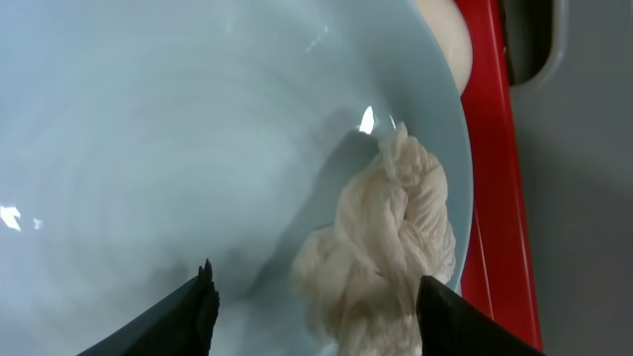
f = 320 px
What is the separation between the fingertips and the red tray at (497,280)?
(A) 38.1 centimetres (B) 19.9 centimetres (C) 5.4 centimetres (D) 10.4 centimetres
D
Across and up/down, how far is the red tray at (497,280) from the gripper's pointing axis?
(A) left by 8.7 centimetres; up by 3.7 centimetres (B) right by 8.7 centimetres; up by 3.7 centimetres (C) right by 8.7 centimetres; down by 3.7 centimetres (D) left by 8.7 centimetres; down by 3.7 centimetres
C
